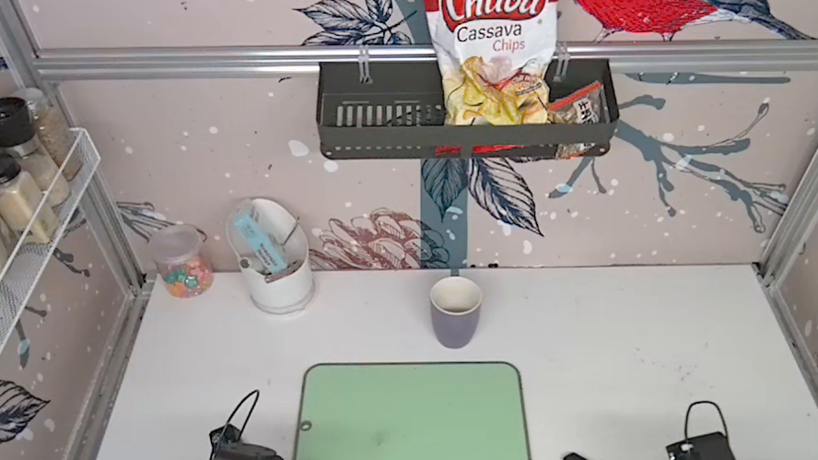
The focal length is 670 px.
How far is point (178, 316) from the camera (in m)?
1.170
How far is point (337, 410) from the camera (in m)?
1.034
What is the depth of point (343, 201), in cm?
117.5
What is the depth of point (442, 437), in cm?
99.5
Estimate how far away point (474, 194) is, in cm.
117.8
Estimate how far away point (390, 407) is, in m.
1.032
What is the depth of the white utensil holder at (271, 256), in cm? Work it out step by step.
Real size ≈ 19.7 cm
Endpoints: (264, 198), (278, 314)
Size in pixels = √((278 - 264)² + (314 - 198)²) = 117 px
Distance = focal length × real size / size in pixels = 670 × 19.7 / 117 = 112.8 cm
